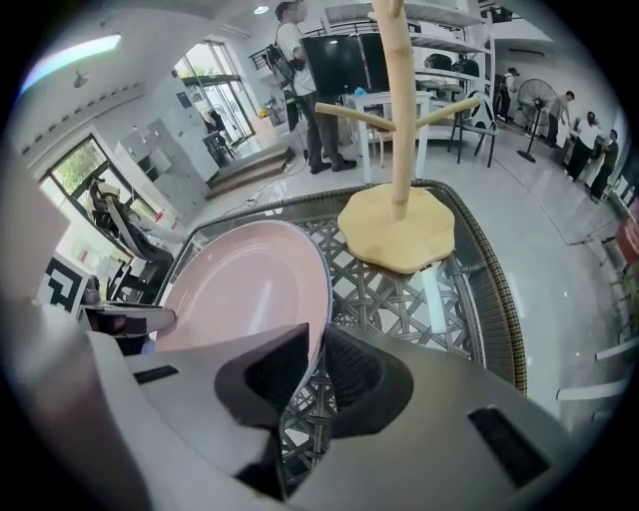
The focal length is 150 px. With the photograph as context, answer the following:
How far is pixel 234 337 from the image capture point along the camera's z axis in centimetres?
14.7

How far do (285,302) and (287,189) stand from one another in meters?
1.78

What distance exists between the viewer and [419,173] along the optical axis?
3.723ft

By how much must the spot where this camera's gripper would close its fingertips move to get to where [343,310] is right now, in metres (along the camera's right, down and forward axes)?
(0.034, 0.012, 0.053)

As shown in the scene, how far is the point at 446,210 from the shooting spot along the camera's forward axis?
164mm

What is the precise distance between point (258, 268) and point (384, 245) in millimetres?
153

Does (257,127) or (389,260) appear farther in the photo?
(257,127)

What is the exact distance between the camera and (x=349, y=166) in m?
1.58

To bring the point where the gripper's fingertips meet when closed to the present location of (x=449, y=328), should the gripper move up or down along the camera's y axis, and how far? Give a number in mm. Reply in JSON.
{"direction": "down", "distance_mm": 24}

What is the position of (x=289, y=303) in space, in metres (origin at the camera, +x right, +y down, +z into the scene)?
(-0.031, 0.053, 0.146)

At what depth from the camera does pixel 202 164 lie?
2.26 m

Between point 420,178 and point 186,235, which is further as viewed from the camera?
point 186,235

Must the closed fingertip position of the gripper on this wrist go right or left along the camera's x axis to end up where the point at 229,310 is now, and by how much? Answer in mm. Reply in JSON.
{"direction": "left", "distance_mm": 104}

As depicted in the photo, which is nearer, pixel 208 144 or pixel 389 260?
pixel 389 260

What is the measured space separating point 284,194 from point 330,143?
0.76m

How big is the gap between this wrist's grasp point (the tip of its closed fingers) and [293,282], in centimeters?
5.4

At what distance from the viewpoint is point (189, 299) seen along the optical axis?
17.0 centimetres

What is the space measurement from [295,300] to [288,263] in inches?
1.58

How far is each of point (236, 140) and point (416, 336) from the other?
5.79 m

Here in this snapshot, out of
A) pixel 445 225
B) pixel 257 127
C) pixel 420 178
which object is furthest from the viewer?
pixel 257 127

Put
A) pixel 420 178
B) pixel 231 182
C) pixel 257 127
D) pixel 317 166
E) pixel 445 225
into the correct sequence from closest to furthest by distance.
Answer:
pixel 445 225 < pixel 420 178 < pixel 317 166 < pixel 231 182 < pixel 257 127

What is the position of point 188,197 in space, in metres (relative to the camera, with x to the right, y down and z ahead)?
(-2.344, -0.981, 2.080)

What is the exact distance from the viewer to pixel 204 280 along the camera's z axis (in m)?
0.19

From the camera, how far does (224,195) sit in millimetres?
2302

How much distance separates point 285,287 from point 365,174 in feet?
4.64

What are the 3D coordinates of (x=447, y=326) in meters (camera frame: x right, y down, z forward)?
(0.129, 0.076, 0.116)

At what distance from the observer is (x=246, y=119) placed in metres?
4.11
